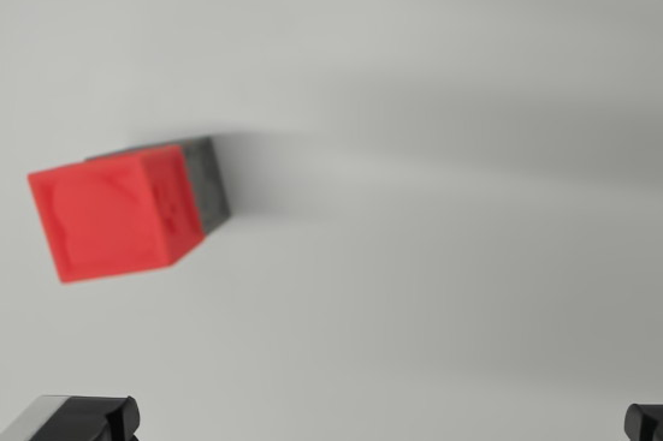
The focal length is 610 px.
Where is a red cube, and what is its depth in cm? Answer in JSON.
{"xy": [111, 216], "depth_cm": 28.7}
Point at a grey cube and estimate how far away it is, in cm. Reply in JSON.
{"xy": [208, 184], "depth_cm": 36.5}
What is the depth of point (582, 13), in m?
0.359
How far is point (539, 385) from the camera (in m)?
0.418
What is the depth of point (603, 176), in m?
0.382
